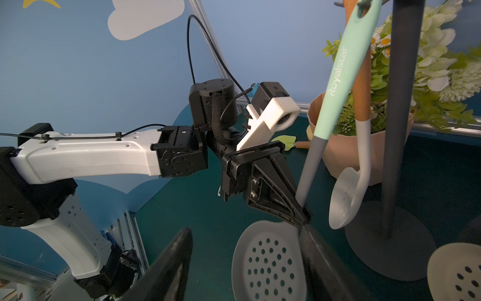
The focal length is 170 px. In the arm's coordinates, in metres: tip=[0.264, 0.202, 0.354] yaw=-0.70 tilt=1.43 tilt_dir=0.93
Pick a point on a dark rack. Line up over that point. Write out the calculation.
Dark rack: pixel (398, 104)
Going straight down, the gripper lands: below the picture
Error right in the picture ≈ 0.163 m
Error up in the picture ≈ 0.122 m
Picture right, in the arm's axes = (cos(yaw), sin(yaw)) = (cos(-0.70), sin(-0.70)) = (0.765, -0.644)
Picture up, in the arm's axes = (-sin(yaw), cos(yaw)) = (0.644, 0.765)
Move = error right × picture right + error up × picture up = 0.163 × (0.765, -0.644) + 0.122 × (0.644, 0.765) = (0.203, -0.012) m
New position = tip + move = (0.264, 0.202) + (0.203, -0.012) = (0.467, 0.190) m
Distance to move = √(0.203² + (-0.012)²) = 0.203 m
Lined up before the move (within 0.02 m)? 0.203 ≥ 0.02, so no
